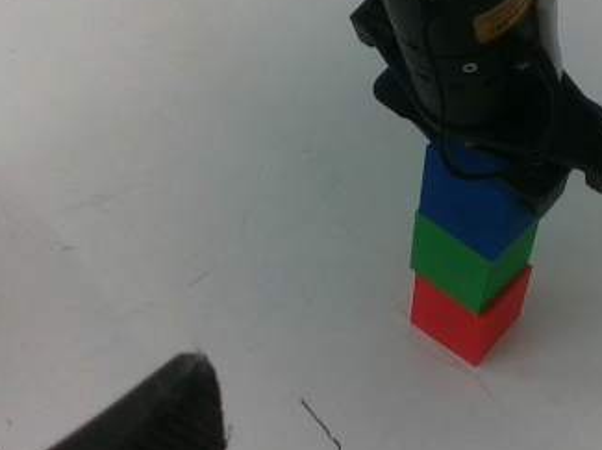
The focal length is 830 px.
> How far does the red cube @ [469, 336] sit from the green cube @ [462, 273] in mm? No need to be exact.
51 millimeters or so.
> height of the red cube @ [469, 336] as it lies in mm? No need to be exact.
Its top is 47 millimeters up.
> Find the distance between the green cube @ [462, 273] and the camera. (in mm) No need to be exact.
Looks like 452 millimeters.
